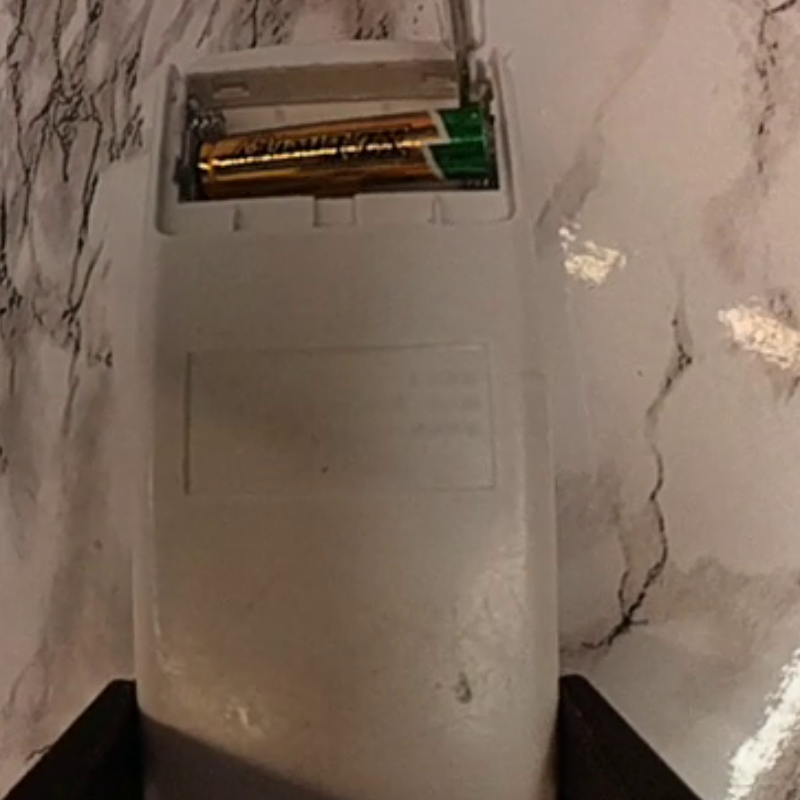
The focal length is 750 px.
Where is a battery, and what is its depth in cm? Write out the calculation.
Pixel: (422, 150)
Endpoints: (196, 164), (493, 145)
Apparent size = √((493 − 196)² + (164 − 145)²) = 298 px
Physical size ≈ 4.3 cm
Depth = focal length × physical size ÷ apparent size = 750 × 4.3 ÷ 298 = 10.8 cm
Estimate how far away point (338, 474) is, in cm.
8.8
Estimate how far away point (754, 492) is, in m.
0.101
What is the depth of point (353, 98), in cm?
11.1
